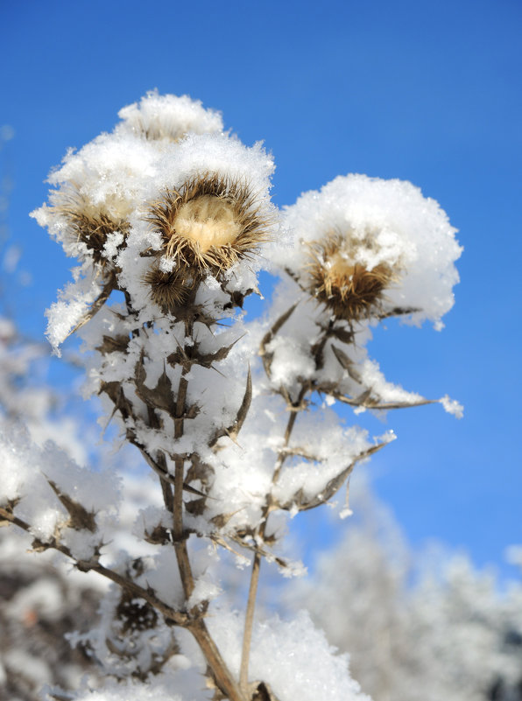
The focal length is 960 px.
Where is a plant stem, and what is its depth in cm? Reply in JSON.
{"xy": [257, 557], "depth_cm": 30.7}
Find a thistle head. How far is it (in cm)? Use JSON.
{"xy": [202, 232], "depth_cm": 23.8}
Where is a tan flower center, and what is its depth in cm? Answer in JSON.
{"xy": [208, 222], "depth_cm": 24.0}
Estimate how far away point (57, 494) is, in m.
0.281
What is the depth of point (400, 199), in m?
0.328
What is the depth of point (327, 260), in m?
0.318
